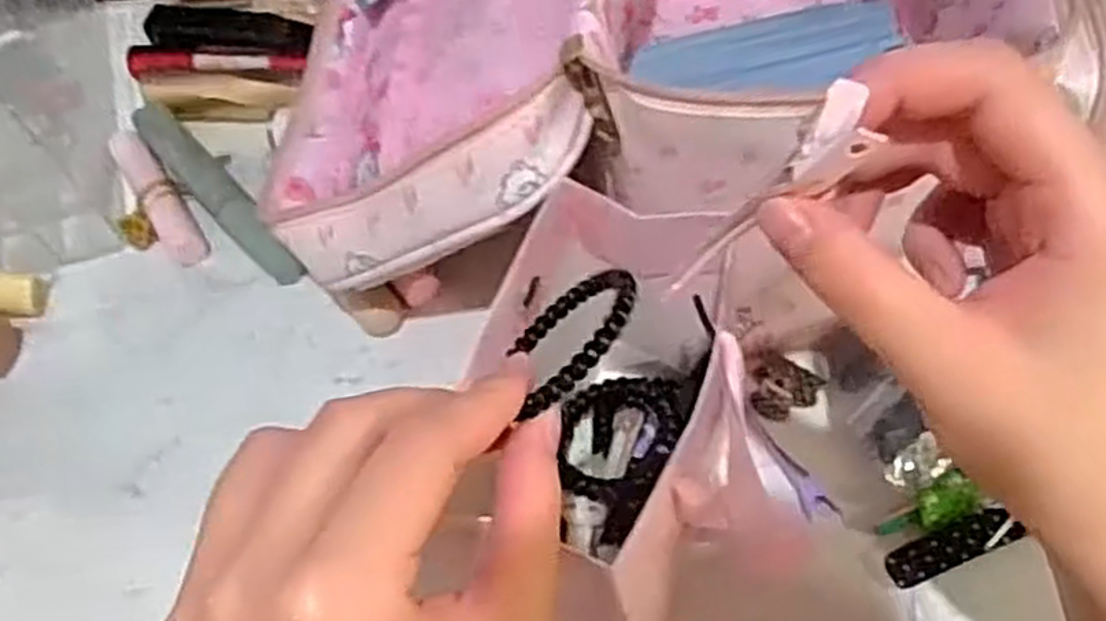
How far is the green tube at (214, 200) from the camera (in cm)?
44.9
